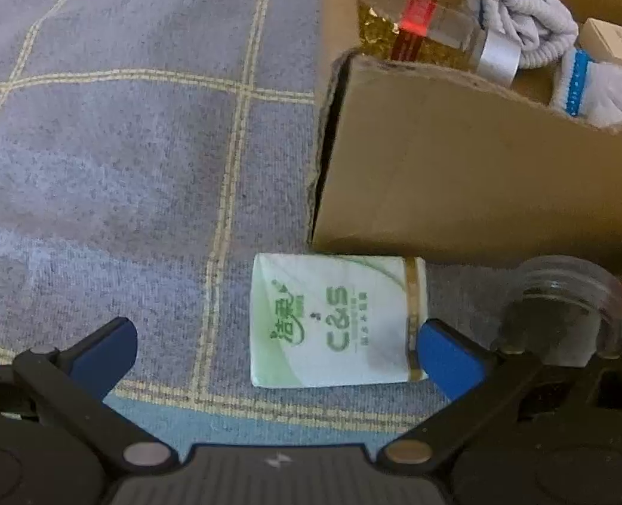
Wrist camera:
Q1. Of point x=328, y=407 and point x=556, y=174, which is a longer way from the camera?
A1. point x=328, y=407

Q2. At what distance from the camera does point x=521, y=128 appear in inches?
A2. 3.7 inches

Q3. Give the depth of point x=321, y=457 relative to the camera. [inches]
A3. 2.5 inches

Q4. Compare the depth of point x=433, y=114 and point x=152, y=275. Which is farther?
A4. point x=152, y=275

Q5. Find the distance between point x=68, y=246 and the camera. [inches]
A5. 6.6 inches

